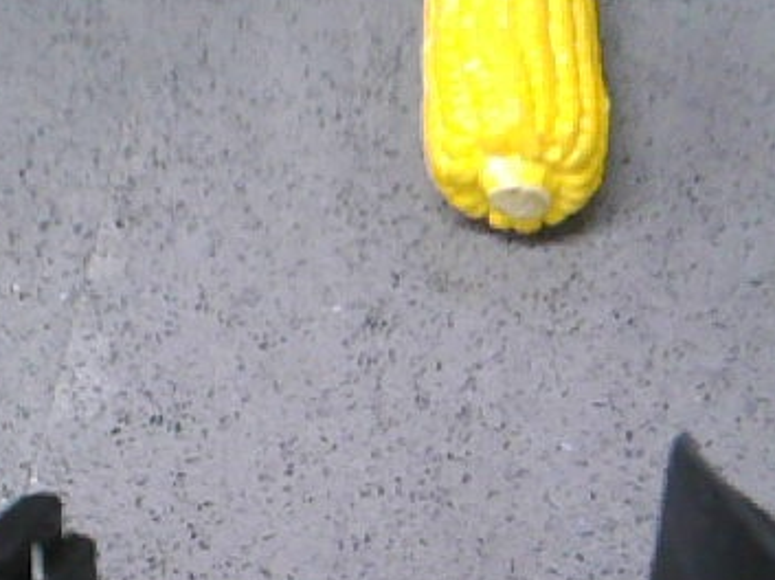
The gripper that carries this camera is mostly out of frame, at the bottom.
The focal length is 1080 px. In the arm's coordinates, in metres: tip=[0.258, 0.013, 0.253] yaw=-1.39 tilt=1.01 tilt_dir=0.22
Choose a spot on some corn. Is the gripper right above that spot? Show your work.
Corn: at (512, 51)
Spot straight below the gripper: below the image
Gap right in the image ~ 0.035 m
Gap up in the image ~ 0.176 m
Image right, in the arm's axes = (cos(yaw), sin(yaw)) = (cos(-1.39), sin(-1.39)) = (0.180, -0.984)
Image up, in the arm's axes = (-sin(yaw), cos(yaw)) = (0.984, 0.180)
Move = gap right * image right + gap up * image up = 0.035 * (0.180, -0.984) + 0.176 * (0.984, 0.180) = (0.179, -0.003) m
Goal = tip + move = (0.258, 0.013) + (0.179, -0.003) = (0.437, 0.010) m
Length of the move = sqrt(0.179**2 + (-0.003)**2) = 0.179 m
Lined up (within 0.02 m)? 0.179 >= 0.02, so no
